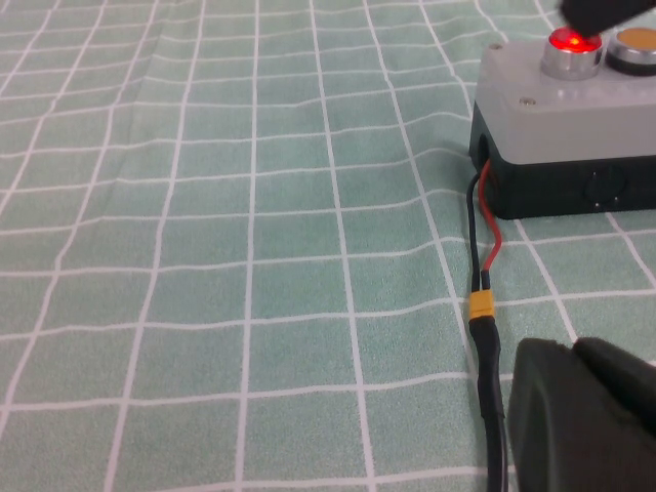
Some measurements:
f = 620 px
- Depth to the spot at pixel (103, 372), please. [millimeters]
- Approximately 290 mm
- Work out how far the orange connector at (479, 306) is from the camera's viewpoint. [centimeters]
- Approximately 28.0 cm
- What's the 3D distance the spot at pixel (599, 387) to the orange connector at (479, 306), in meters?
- Approximately 0.187 m
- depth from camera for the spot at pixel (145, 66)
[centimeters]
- Approximately 53.8 cm
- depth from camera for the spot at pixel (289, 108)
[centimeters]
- Approximately 45.9 cm
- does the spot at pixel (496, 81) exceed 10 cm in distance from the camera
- Yes
